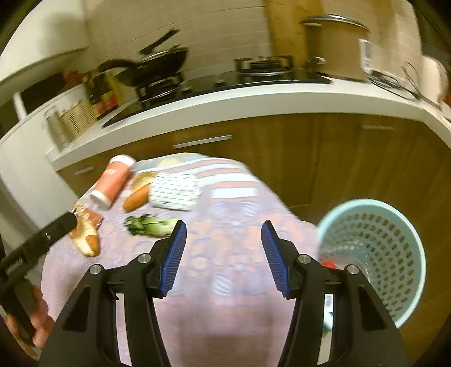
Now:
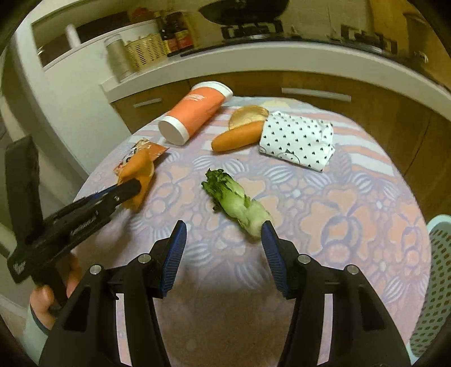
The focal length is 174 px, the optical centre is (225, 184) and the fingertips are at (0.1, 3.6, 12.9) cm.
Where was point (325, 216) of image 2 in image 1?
[189, 240]
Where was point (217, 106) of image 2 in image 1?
[126, 175]
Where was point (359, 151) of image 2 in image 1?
[221, 186]
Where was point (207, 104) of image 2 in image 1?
[118, 175]
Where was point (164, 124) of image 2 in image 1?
[92, 197]
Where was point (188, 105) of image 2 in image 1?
[106, 178]
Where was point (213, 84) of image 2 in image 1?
[122, 157]
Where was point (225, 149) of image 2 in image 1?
[131, 208]
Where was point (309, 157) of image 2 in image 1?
[180, 203]
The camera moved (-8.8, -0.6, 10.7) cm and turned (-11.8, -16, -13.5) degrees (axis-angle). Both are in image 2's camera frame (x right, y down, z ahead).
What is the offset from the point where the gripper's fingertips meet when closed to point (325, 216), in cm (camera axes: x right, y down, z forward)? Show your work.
Same point in image 1: (189, 240)
Lens distortion: too large to triangulate
Depth ≈ 14.2 cm
Right of the camera ≈ 9.4 cm
Down from the camera ≈ 3.0 cm
Offset = (right, down, depth) - fingertips = (9.4, 3.0, 14.2) - (0.1, 3.6, 12.9) = (9.3, -0.6, 1.3) cm
Is that point where the fingertips would close? no
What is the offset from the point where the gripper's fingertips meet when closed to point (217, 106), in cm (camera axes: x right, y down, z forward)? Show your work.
Same point in image 1: (126, 175)
Lens distortion: too large to triangulate
Depth ≈ 26.0 cm
Right of the camera ≈ -1.3 cm
Down from the camera ≈ -12.4 cm
Offset = (right, down, depth) - fingertips = (-1.3, -12.4, 26.0) - (0.1, 3.6, 12.9) = (-1.4, -16.0, 13.1) cm
Is that point where the fingertips would close? no
